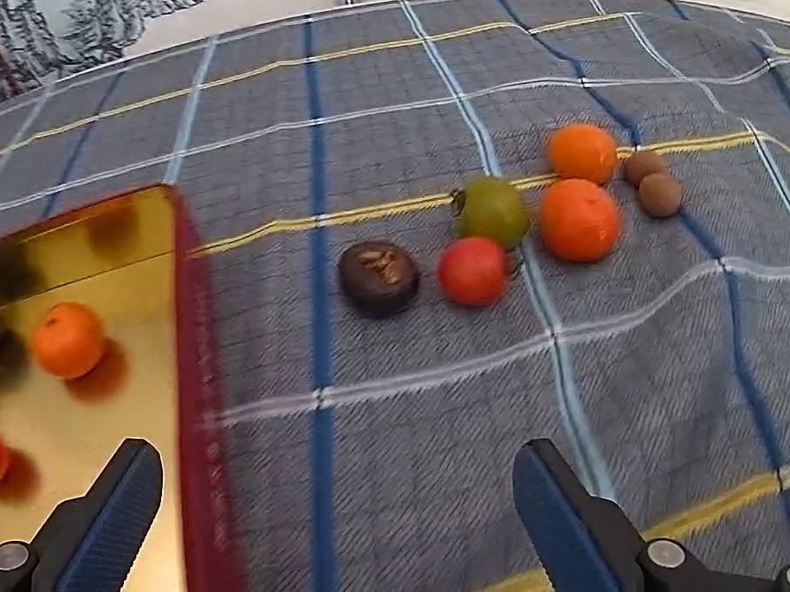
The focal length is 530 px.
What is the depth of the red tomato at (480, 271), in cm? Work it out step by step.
Physical span ≈ 3.1 cm
Edge pixels: (437, 271), (508, 271)
Span in pixels = 508 − 437 = 71 px
Depth = focal length × physical span / span in pixels = 530 × 3.1 / 71 = 23.1 cm
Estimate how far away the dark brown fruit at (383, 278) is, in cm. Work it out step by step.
Physical span ≈ 3.6 cm
Edge pixels: (338, 278), (418, 278)
Span in pixels = 418 − 338 = 80 px
Depth = focal length × physical span / span in pixels = 530 × 3.6 / 80 = 23.9 cm
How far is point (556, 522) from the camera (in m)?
0.086
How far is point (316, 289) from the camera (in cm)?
26.2
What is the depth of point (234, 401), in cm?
22.8
